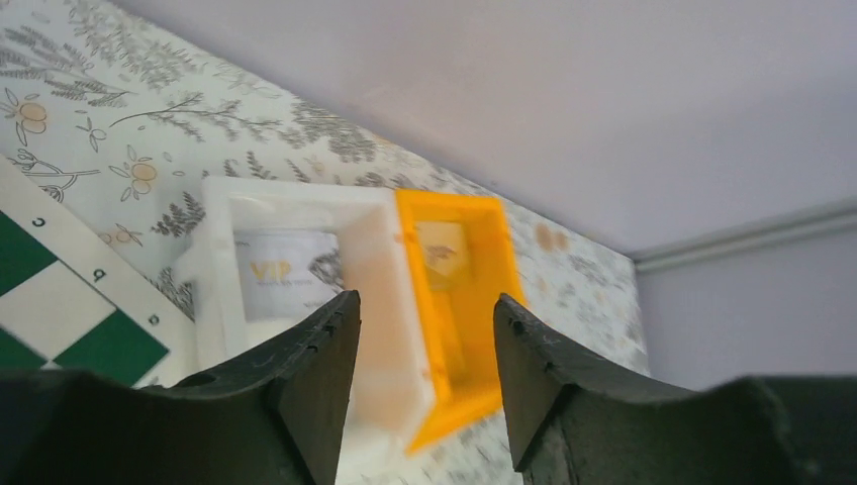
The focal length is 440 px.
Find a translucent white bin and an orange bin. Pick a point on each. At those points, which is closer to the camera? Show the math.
Translucent white bin: at (248, 204), depth ≈ 23.3 cm
Orange bin: at (454, 224), depth ≈ 37.3 cm
Comparison: 23.3 < 37.3
Closer: translucent white bin
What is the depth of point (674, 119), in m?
0.381
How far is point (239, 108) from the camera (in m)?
0.317
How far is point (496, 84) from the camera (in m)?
0.345
